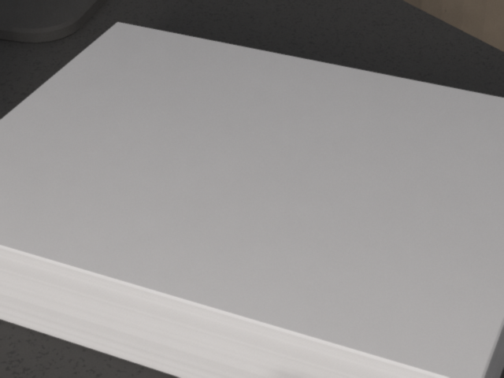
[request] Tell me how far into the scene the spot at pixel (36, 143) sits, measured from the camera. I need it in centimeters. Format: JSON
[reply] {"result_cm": 45.3}
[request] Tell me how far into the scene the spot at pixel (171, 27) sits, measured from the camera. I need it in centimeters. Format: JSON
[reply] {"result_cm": 62.9}
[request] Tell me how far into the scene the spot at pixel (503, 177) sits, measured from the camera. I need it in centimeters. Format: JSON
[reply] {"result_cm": 42.5}
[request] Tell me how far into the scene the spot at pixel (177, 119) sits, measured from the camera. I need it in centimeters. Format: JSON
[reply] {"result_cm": 46.6}
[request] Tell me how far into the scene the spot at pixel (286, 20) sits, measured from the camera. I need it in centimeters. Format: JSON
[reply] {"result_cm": 63.3}
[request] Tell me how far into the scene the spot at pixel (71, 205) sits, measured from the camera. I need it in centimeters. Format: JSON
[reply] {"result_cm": 41.6}
